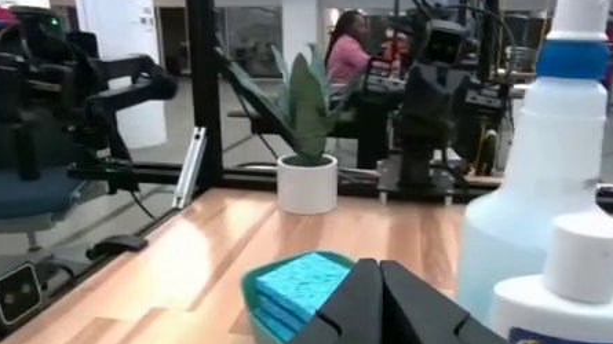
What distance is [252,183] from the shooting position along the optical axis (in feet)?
2.652

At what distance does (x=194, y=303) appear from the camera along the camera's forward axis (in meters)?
0.450

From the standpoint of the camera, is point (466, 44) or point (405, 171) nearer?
point (466, 44)

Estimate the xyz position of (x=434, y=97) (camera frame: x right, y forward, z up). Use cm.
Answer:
(15.1, 52.3, 8.8)

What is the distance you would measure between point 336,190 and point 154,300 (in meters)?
0.391

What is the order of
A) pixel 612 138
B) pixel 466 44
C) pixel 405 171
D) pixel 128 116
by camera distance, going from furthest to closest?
pixel 612 138
pixel 128 116
pixel 405 171
pixel 466 44

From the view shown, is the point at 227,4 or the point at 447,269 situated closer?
the point at 447,269

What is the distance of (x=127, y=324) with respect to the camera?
0.415m

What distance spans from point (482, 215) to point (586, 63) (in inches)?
3.56

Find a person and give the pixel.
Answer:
(345, 52)

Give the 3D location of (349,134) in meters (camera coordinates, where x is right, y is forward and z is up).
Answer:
(0.117, 1.217, 0.101)

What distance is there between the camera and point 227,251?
0.562m

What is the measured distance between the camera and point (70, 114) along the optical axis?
821 millimetres

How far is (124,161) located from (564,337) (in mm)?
870

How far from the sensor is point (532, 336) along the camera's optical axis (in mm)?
170

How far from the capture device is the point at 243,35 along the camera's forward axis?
561.8 centimetres

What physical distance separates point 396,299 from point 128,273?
49.1 centimetres

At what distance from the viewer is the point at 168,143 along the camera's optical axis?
4.906 meters
